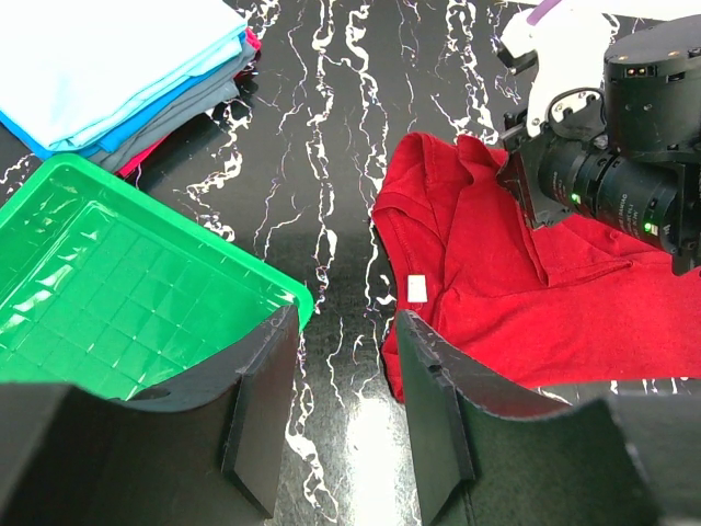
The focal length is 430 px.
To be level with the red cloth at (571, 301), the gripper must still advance 17.2 centimetres.
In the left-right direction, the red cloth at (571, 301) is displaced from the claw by 22.3 centimetres to the right.
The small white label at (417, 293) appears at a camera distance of 41.0 centimetres.
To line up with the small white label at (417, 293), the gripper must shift right.
